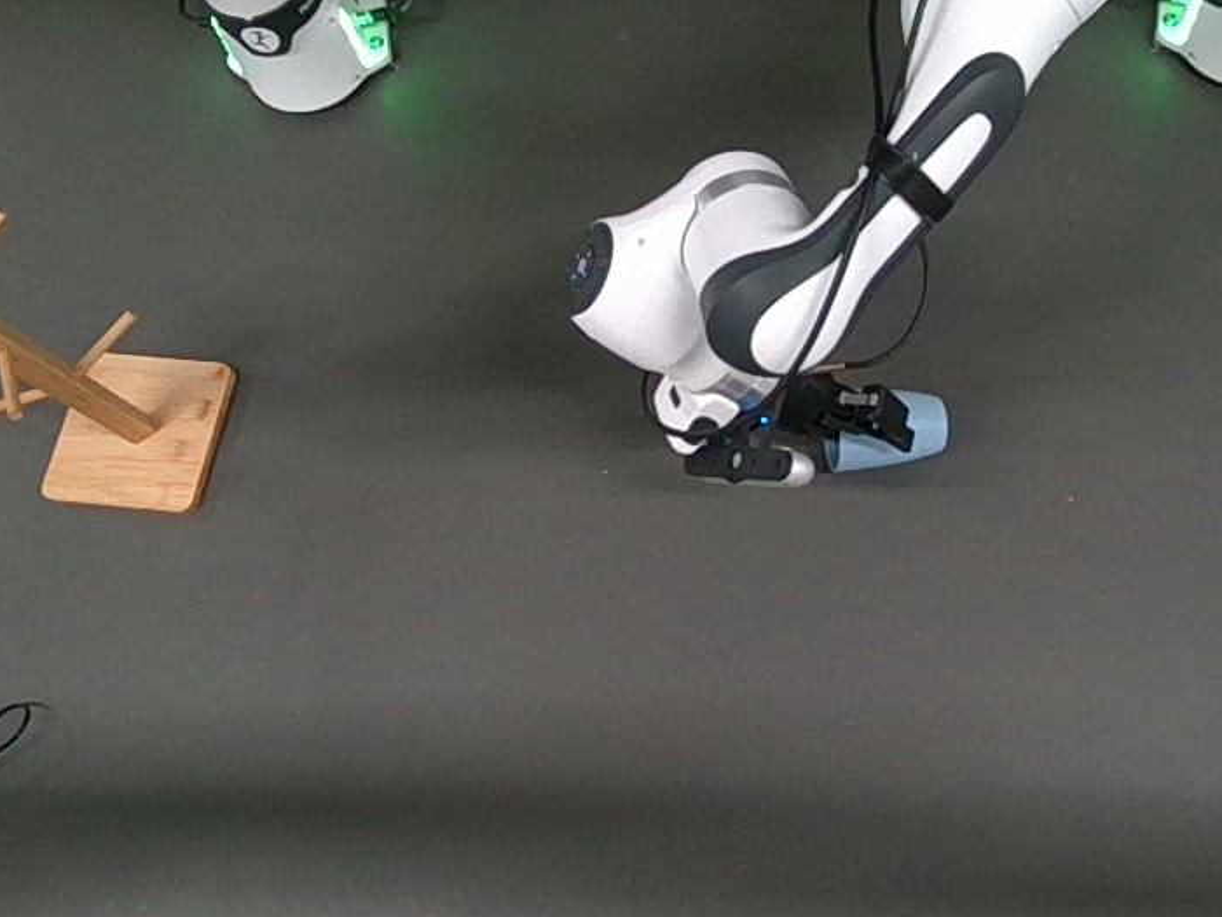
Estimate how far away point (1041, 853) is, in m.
0.969
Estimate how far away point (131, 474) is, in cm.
110.8
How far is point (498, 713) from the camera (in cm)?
103.1
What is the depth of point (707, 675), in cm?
103.7
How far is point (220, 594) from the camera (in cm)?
107.2
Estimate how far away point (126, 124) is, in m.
1.273
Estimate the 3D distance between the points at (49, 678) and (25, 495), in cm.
19.0
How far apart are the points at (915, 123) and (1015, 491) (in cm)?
48.6
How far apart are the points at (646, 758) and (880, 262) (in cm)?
52.2
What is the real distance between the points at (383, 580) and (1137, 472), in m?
0.722
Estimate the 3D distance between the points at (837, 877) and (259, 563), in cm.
61.0
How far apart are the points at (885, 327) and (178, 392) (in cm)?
71.1
